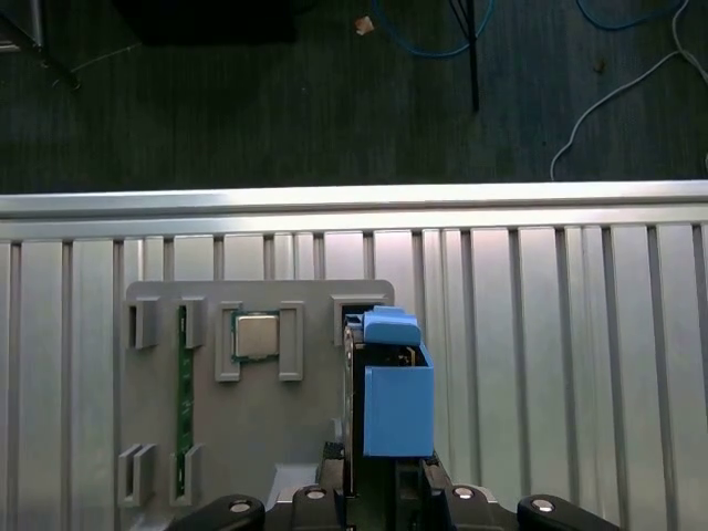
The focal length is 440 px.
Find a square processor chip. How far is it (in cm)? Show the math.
Location: (258, 335)
Endpoints: (255, 313), (255, 360)
Span in pixels = 360 − 313 = 47 px
Real span ≈ 3.5 cm
Distance from the camera = focal length × real span / span in pixels = 440 × 3.5 / 47 = 32.8 cm
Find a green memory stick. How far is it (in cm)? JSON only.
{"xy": [181, 388], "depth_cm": 30.7}
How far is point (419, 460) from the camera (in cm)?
12.7
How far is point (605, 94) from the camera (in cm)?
123.6
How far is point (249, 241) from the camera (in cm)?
34.5
